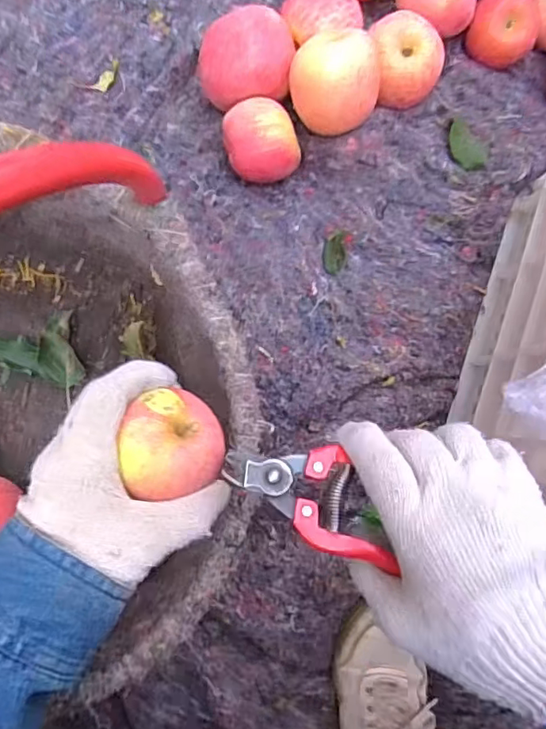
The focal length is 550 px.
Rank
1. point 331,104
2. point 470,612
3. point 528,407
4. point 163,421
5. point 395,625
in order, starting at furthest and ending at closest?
point 331,104
point 528,407
point 163,421
point 395,625
point 470,612

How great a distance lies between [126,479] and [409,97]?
466 mm

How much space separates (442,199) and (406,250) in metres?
0.069

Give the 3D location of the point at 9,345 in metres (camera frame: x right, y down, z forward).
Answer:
(-0.244, -0.017, 0.500)

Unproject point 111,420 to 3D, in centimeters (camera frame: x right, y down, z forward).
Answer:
(-8.4, 2.9, 28.4)

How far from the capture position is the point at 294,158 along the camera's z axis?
1.736 ft

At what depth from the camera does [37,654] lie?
247 millimetres

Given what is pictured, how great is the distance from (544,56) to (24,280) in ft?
1.892

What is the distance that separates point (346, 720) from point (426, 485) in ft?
1.187

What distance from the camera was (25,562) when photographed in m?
0.258

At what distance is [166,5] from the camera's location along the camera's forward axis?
1.924ft

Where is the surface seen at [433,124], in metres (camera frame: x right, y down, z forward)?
(0.163, -0.244, 0.564)

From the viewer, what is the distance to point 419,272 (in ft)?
1.844

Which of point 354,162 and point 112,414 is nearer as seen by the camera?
point 112,414

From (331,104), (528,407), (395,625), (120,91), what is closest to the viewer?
(395,625)

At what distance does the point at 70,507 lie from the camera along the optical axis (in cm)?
26.9

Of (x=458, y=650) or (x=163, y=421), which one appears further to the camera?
(x=163, y=421)

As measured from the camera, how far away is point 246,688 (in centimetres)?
49.4

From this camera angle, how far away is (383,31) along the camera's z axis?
52.0 centimetres

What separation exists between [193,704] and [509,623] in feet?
1.175

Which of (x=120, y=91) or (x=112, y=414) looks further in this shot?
(x=120, y=91)

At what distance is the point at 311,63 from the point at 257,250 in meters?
0.168

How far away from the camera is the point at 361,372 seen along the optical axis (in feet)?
1.766
